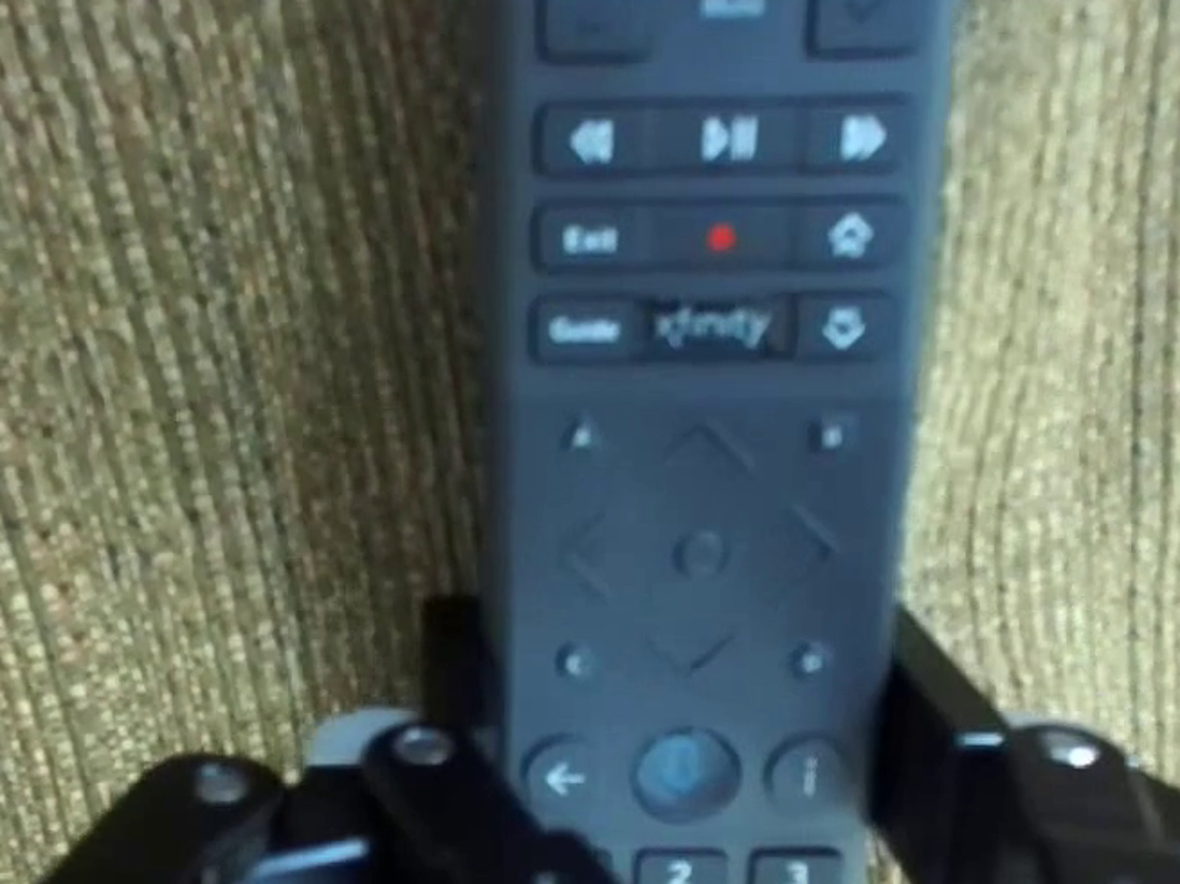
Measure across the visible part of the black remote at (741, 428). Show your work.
True size ≈ 4.4 cm
Opposite edges: (490, 423), (911, 433)
Size in the image = sqrt((911 - 490)^2 + (433 - 423)^2) = 421 px
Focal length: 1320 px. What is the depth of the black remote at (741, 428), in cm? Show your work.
Distance = focal length * true size / size in the image = 1320 * 4.4 / 421 = 13.8 cm
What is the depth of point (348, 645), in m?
0.170
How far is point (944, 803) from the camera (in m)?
0.134
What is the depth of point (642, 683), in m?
0.147
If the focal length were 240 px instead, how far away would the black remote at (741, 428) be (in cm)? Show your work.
Distance = focal length * true size / size in the image = 240 * 4.4 / 421 = 2.5 cm
